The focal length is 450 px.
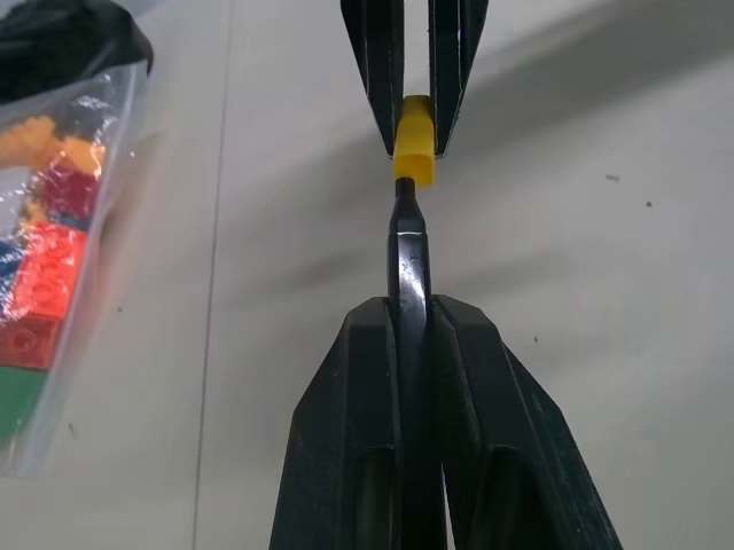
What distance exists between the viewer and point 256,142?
31.8cm

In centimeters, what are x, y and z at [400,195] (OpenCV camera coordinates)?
(0.8, -2.0, 10.8)

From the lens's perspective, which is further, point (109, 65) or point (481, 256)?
point (109, 65)

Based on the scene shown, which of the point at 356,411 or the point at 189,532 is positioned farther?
the point at 189,532

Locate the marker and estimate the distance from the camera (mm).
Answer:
(410,245), 98 mm

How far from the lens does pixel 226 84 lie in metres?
0.38

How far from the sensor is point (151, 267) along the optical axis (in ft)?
0.99

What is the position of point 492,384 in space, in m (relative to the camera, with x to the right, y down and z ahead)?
(0.018, 0.016, 0.066)

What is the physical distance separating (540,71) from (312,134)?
140 millimetres

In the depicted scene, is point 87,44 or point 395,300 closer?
point 395,300

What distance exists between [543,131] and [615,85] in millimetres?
39

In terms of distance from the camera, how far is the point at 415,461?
0.08 metres

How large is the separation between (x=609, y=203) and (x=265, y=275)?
0.569 ft

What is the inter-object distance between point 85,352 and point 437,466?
29.2 cm

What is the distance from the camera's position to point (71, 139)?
0.35 m

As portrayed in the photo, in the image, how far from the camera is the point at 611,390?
156mm

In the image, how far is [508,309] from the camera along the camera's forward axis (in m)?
0.18

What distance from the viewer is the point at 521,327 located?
0.18 meters
